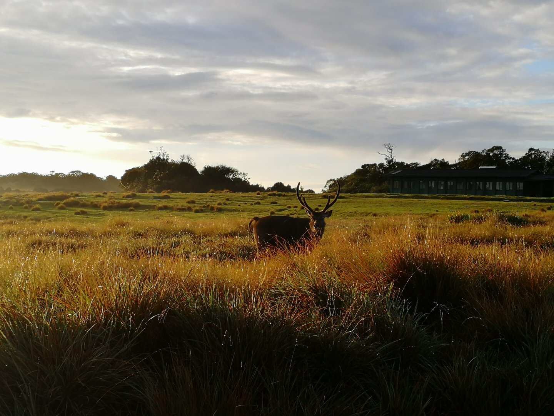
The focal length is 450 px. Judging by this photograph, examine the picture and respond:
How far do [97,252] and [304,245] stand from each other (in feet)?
16.2

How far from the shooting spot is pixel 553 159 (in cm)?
7131

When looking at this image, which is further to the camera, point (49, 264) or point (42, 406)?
point (49, 264)

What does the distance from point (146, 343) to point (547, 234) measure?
1249 cm

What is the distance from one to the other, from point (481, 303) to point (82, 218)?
74.0 feet

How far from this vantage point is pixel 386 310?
4820 mm

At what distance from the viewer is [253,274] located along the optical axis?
20.6 feet

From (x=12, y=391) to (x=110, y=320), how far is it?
3.01 ft

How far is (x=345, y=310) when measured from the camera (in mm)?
4898

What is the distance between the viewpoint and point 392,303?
4.98 m

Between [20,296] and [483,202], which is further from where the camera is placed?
[483,202]

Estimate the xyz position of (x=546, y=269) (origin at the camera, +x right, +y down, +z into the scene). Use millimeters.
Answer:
(4018, 909, 6637)

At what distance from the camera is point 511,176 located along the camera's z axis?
57.6 m

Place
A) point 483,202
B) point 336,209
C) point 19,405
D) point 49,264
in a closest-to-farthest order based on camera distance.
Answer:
point 19,405, point 49,264, point 336,209, point 483,202

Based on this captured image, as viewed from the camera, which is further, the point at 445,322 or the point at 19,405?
the point at 445,322

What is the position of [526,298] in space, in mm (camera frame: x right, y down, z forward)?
(3044, 1101, 5430)

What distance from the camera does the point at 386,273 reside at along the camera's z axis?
6.06 m

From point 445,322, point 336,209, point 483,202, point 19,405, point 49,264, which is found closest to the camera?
point 19,405

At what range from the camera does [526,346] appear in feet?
15.0

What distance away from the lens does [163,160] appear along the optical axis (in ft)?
241

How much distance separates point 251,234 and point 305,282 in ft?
31.1

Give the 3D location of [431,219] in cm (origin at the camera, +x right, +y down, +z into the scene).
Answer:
(682, 50, 1961)

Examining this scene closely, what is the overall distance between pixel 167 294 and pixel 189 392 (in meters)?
1.56
